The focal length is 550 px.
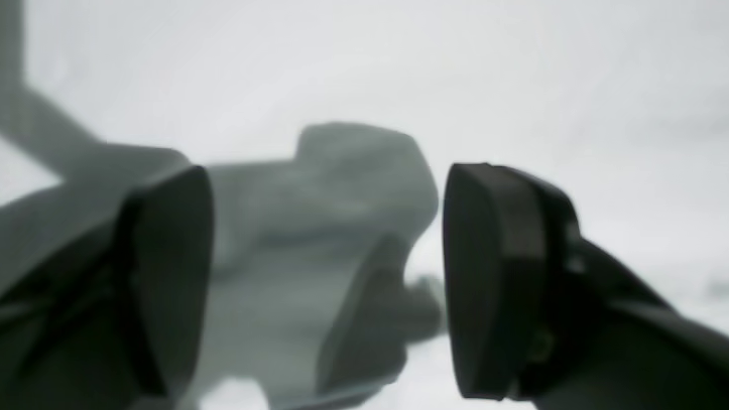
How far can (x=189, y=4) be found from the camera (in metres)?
0.132

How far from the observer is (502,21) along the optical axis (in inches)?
6.13

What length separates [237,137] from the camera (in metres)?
0.136

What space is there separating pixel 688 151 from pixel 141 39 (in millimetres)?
161

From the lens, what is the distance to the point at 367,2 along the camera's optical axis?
14.5 cm

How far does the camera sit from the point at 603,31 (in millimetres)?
165

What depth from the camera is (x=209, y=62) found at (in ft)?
0.440

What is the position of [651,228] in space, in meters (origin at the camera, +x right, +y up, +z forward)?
(0.089, -0.007, 0.173)

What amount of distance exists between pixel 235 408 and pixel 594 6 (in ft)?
0.491

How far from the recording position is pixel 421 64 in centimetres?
14.9

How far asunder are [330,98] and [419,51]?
0.090 ft

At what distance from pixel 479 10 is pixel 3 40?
0.384 feet

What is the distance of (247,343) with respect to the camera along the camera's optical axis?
13.7 centimetres

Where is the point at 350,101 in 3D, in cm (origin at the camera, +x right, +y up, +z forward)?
(-0.4, 2.7, 14.4)

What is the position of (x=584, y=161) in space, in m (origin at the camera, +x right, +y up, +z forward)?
(0.065, 0.012, 0.165)

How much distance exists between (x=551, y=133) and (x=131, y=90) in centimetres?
11.3

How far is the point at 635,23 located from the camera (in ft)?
0.549

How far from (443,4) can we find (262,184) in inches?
2.68
